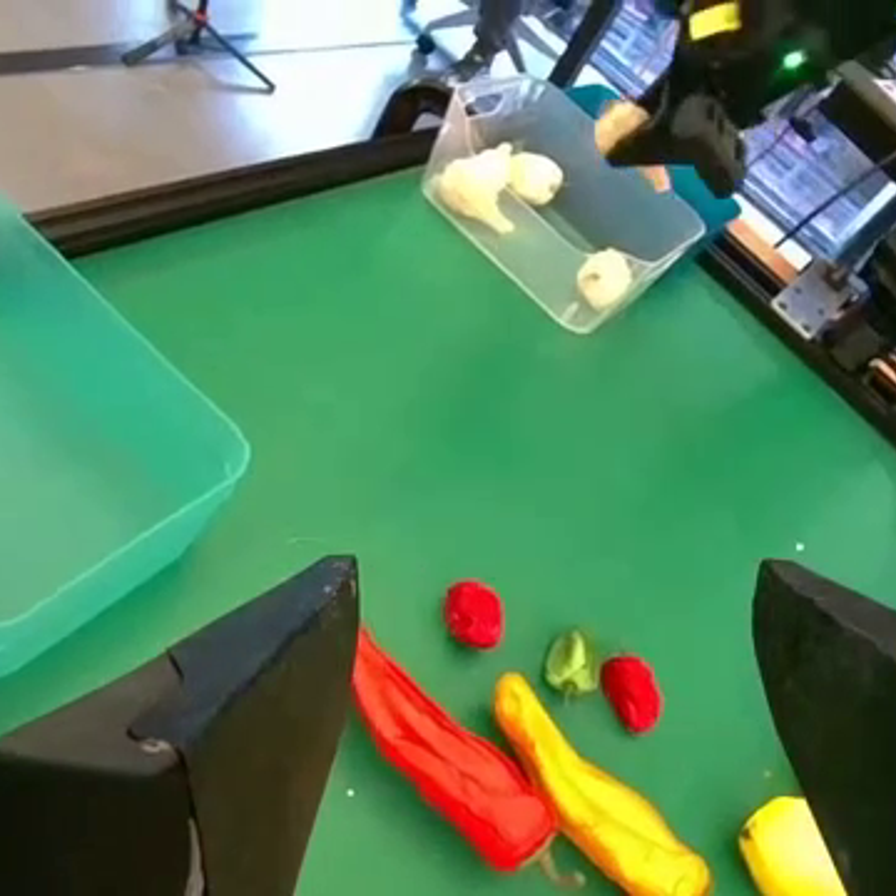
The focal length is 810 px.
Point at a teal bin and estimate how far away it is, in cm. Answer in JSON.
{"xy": [16, 461], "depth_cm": 34.2}
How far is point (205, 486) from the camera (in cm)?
34.7
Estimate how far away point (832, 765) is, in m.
0.084
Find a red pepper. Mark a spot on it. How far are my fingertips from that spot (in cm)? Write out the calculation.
Where the fingertips would meet: pixel (537, 597), depth ≈ 11.0 cm
Red pepper: pixel (469, 782), depth ≈ 32.4 cm
Forward = object depth − fingertip depth = 32.4 − 11.0 = 21.4 cm
Right of the fingertips ≈ -0.8 cm
Down from the fingertips ≈ 11.2 cm
Straight-line distance = √(forward² + right² + down²) = √(21.4² + (-0.8)² + 11.2²) = 24.2 cm
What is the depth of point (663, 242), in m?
0.657
